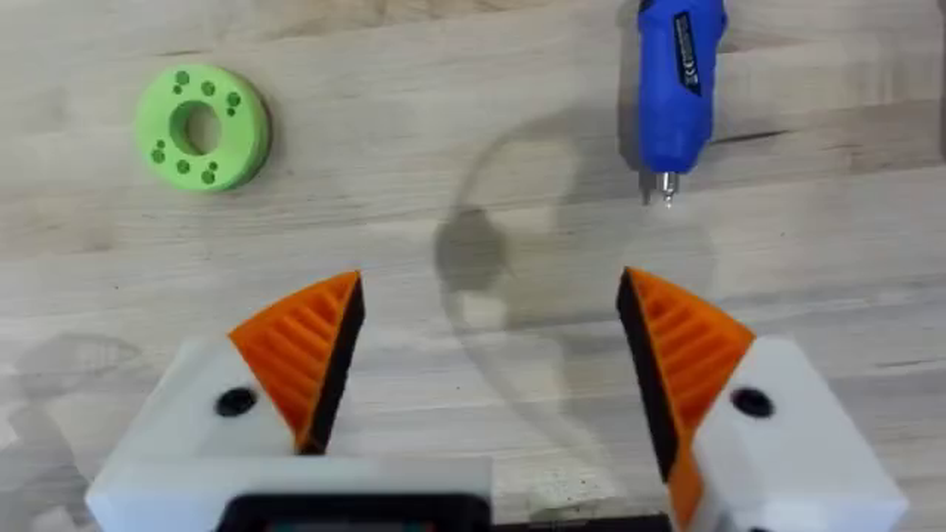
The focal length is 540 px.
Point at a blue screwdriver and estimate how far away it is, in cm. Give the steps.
Position in the image: (680, 82)
Endpoints: (637, 99), (713, 99)
Size in the image = 713 - 637 = 76 px
Real size ~ 4.5 cm
Distance from the camera = focal length * real size / size in the image = 540 * 4.5 / 76 = 32.0 cm
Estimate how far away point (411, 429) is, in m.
0.419
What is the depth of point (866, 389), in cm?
39.4
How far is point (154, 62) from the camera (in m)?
0.393
